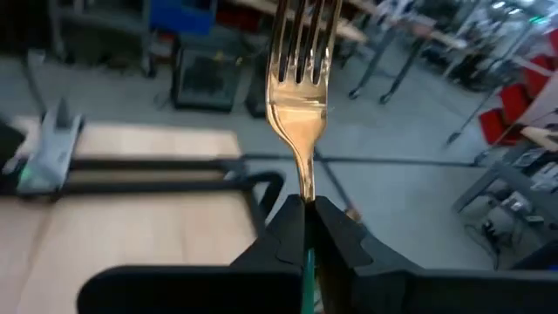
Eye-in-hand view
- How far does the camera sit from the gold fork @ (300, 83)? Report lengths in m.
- Approximately 0.113 metres.
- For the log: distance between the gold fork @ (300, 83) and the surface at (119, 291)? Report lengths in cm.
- Approximately 9.5 centimetres.
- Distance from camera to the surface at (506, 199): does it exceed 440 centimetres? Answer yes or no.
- No.
